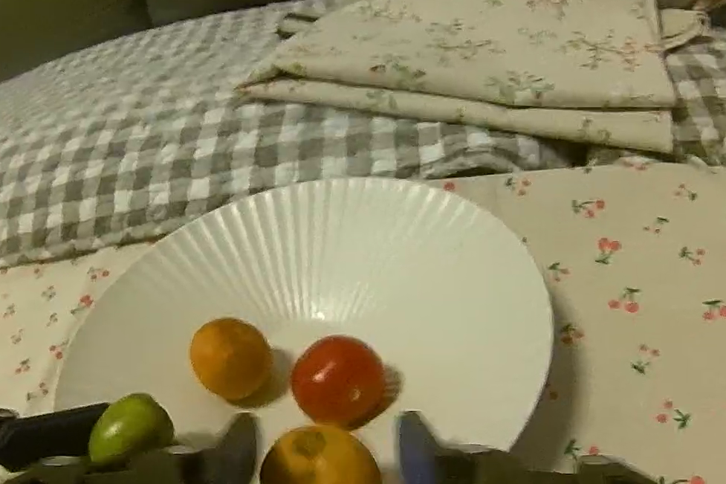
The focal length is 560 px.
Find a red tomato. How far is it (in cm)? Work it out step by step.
Location: (337, 381)
Endpoints: (302, 411), (378, 355)
Apparent span = √((378 − 302)² + (411 − 355)²) = 94 px
Actual span ≈ 3.7 cm
Depth = focal length × actual span / apparent span = 560 × 3.7 / 94 = 22.0 cm
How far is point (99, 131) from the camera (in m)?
0.414
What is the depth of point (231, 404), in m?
0.246
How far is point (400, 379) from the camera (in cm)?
22.8
